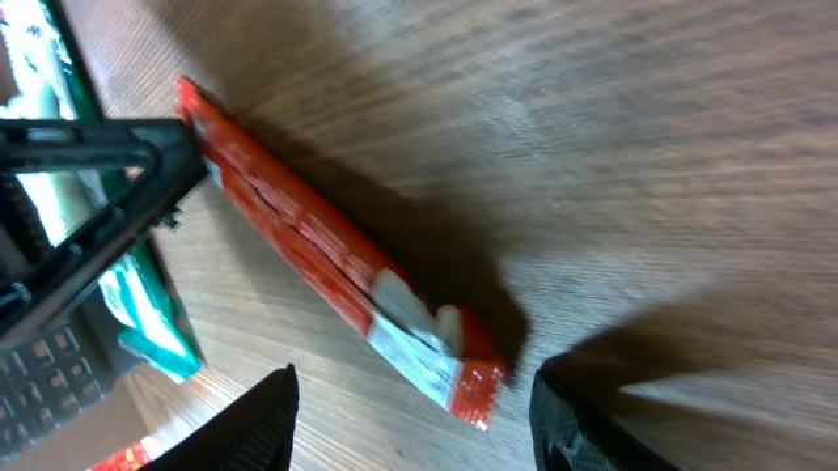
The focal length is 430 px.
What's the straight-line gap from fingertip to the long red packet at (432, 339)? About 13 millimeters straight-line.
